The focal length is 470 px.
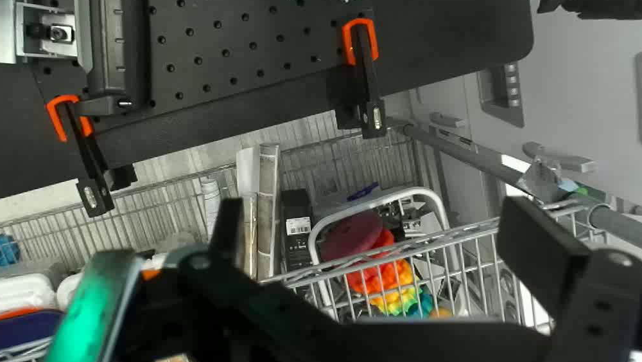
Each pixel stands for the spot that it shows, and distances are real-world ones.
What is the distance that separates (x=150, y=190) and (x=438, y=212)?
2.164 ft

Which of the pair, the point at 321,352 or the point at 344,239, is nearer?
the point at 321,352

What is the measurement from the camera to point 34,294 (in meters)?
0.892

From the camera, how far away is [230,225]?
136 millimetres

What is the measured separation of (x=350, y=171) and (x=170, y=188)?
437mm

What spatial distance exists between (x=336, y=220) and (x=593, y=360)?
38.87 inches

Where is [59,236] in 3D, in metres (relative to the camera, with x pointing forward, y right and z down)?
(1.081, -0.618, 0.131)

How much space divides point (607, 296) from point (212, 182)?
1.020 m

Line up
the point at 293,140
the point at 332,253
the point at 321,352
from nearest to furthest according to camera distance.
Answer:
the point at 321,352
the point at 332,253
the point at 293,140

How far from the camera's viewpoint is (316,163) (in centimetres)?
114.5

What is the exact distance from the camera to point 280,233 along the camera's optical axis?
109.2 centimetres

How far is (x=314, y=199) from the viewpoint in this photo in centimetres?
114.9

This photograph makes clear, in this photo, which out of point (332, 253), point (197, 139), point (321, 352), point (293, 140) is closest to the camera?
point (321, 352)

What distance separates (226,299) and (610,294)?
78 mm

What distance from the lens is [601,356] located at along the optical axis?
0.266ft

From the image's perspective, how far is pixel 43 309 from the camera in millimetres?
888

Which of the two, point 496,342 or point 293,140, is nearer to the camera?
point 496,342

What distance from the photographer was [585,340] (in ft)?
0.281

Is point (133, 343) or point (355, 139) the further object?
point (355, 139)

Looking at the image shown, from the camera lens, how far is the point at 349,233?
1007 mm

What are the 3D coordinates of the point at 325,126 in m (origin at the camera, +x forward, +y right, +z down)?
(1.186, 0.011, -0.136)

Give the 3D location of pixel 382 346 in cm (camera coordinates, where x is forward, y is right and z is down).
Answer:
(9.0, 1.1, 3.1)

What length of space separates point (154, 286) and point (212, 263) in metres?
0.015
